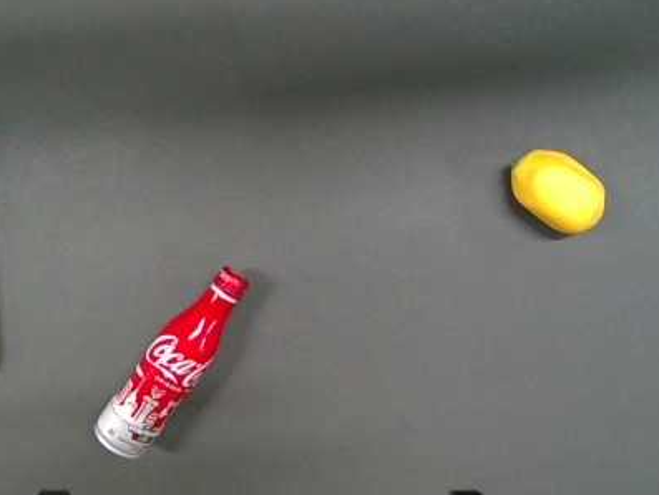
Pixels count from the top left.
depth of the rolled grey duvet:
rolled grey duvet not visible
Coca-Cola bottle (x, y):
<171, 366>
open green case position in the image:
no open green case in view
